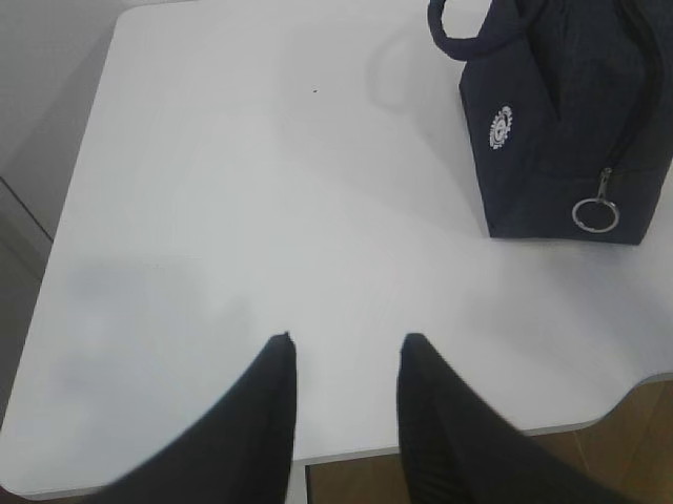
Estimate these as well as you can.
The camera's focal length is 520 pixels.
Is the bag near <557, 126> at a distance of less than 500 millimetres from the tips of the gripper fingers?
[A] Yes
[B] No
[A] Yes
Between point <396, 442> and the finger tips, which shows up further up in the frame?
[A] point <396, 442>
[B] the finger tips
[B] the finger tips
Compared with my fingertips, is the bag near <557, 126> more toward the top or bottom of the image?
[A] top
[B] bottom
[A] top
